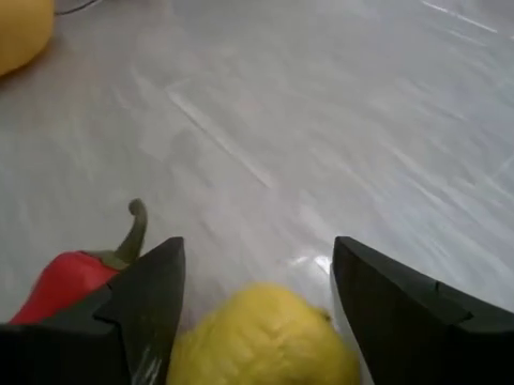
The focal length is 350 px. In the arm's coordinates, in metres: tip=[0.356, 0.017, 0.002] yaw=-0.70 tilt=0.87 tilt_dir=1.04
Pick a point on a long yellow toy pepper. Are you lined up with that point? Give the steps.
Long yellow toy pepper: at (260, 337)
Spot straight below the gripper: (262, 268)
Error right in the picture: about 0.001 m
Error up in the picture: about -0.024 m
Picture right, in the arm's axes = (cos(yaw), sin(yaw)) = (cos(-0.70), sin(-0.70)) = (0.765, -0.644)
Picture up, in the arm's axes = (-sin(yaw), cos(yaw)) = (0.644, 0.765)
Move = error right * picture right + error up * picture up = 0.001 * (0.765, -0.644) + (-0.024) * (0.644, 0.765) = (-0.015, -0.019) m
Goal = tip + move = (0.356, 0.017) + (-0.015, -0.019) = (0.341, -0.002) m
Length of the move = sqrt((-0.015)^2 + (-0.019)^2) = 0.024 m
Lined up (within 0.02 m)? 0.024 >= 0.02, so no
